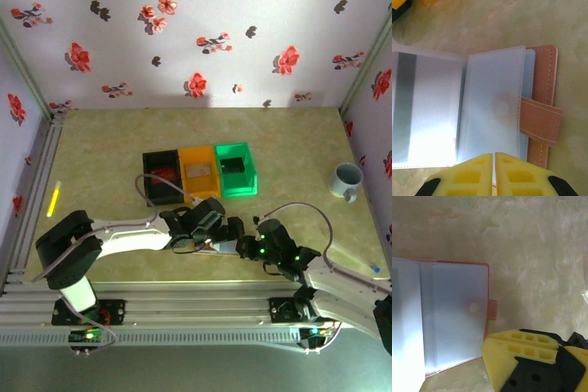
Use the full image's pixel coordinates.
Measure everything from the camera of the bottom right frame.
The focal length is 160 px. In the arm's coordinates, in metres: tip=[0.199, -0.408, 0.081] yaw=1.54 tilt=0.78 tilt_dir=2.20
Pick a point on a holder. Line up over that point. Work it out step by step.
Holder: pixel (453, 314)
Where the gripper would land: (442, 325)
Offset right in the image ≈ 0.011 m
Offset up in the image ≈ 0.008 m
Image right, in the arm's axes = (cos(yaw), sin(yaw)) = (cos(1.54), sin(1.54)) = (0.031, 1.000)
Image up, in the arm's axes = (-sin(yaw), cos(yaw)) = (-1.000, 0.031)
Move = offset right × image right + offset up × image up = 0.011 × (0.031, 1.000) + 0.008 × (-1.000, 0.031) = (-0.008, 0.011) m
Goal = tip + move = (0.199, -0.408) + (-0.008, 0.011) = (0.191, -0.397) m
Distance to move = √((-0.008)² + 0.011²) = 0.014 m
Lined up to begin with (within 0.02 m)? 0.014 < 0.02, so yes
